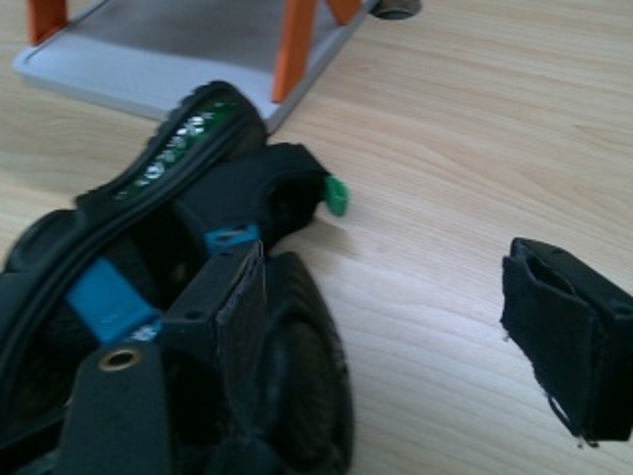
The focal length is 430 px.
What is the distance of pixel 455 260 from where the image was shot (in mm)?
226

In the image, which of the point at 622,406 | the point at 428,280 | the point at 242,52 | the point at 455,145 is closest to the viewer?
the point at 622,406

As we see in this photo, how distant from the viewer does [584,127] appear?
0.270 meters

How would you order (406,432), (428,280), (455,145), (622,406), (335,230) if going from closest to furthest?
(622,406)
(406,432)
(428,280)
(335,230)
(455,145)

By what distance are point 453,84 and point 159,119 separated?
0.709 ft

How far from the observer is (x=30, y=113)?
1.124 ft

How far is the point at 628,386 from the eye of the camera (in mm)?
65

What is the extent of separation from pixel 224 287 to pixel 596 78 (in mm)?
334

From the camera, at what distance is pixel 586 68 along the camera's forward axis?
0.997 feet

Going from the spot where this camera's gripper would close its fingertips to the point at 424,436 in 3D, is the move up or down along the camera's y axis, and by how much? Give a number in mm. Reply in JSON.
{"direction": "down", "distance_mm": 78}

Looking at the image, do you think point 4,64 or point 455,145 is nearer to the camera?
point 455,145

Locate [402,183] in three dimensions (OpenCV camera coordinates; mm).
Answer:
(53, -33, 260)

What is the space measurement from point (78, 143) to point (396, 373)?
270mm

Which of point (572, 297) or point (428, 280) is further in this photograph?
point (428, 280)

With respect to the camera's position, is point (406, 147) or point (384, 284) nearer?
point (384, 284)

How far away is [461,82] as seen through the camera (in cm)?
31.0

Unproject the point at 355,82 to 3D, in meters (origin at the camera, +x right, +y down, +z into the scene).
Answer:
(0.030, -0.117, 0.323)

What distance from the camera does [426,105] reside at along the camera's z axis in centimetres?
29.9

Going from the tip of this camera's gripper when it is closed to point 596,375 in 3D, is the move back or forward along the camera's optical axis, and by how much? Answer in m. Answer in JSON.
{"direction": "back", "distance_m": 0.045}

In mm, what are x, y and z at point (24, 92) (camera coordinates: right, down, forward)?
(-233, -117, 361)

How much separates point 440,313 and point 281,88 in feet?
0.589

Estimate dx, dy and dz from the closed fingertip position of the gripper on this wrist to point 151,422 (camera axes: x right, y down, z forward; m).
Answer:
(-0.038, 0.016, -0.058)

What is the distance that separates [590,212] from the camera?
0.763 ft

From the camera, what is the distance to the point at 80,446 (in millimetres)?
51

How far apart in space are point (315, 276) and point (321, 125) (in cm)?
11.9

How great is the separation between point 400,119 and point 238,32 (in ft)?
0.547

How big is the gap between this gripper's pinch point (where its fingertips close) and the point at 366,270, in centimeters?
11.9
